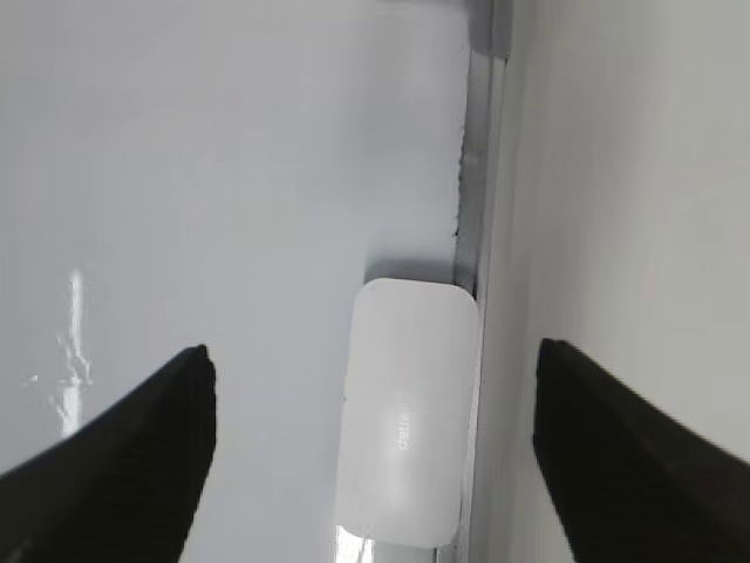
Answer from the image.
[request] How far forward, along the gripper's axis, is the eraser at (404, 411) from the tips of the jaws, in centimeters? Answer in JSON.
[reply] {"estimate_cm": 14.4}
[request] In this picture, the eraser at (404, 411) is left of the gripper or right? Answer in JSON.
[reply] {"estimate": "right"}
